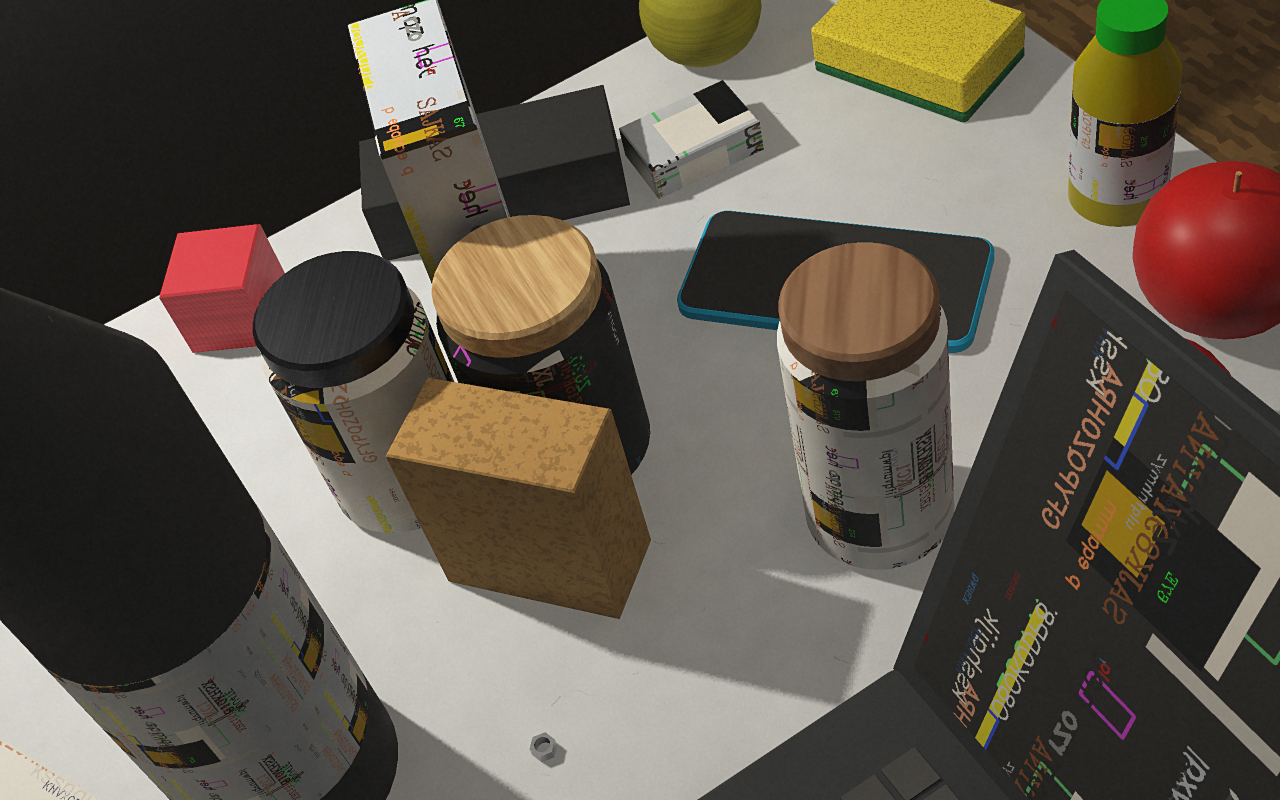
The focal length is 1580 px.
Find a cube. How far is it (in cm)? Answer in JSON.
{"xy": [219, 285], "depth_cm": 78.8}
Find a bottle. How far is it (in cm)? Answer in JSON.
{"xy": [1123, 113], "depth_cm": 71.3}
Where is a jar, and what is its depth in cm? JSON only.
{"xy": [869, 402], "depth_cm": 57.7}
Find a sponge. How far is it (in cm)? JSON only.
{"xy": [922, 50], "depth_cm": 82.9}
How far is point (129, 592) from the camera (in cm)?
48.2
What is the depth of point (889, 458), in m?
0.605
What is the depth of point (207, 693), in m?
0.531
